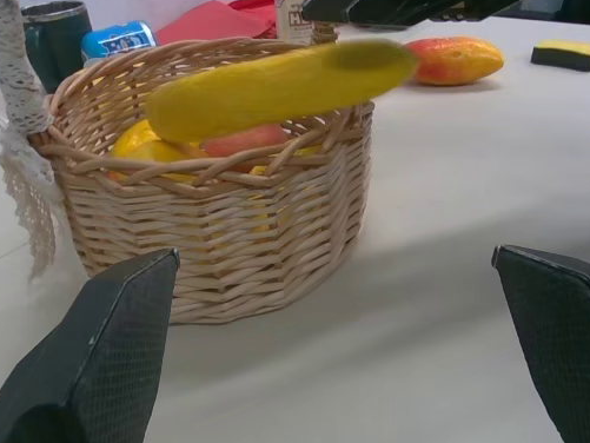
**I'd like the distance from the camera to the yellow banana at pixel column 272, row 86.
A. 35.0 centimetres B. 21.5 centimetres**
B.

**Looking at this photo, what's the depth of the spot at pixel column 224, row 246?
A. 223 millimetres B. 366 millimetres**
A.

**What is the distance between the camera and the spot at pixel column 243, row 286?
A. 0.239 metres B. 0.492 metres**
A.

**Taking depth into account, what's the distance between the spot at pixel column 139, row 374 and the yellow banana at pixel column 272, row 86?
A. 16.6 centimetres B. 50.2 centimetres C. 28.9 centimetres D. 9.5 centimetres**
A.

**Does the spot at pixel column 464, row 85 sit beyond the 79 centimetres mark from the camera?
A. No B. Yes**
A.

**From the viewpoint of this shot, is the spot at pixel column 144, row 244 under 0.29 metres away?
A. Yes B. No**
A.

